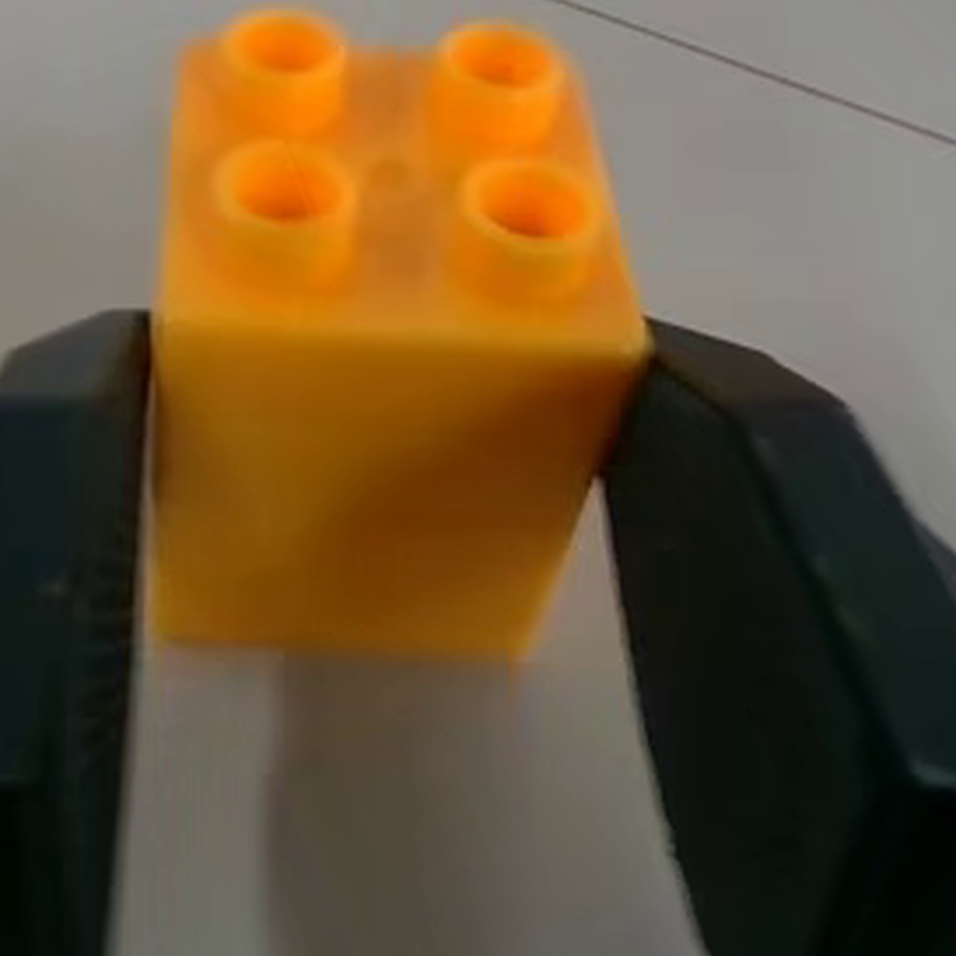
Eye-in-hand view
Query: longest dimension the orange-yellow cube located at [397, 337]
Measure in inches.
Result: around 1.8 inches
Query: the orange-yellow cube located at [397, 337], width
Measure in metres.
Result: around 0.031 metres
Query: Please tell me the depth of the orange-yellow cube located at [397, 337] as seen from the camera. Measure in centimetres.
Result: around 8.7 centimetres
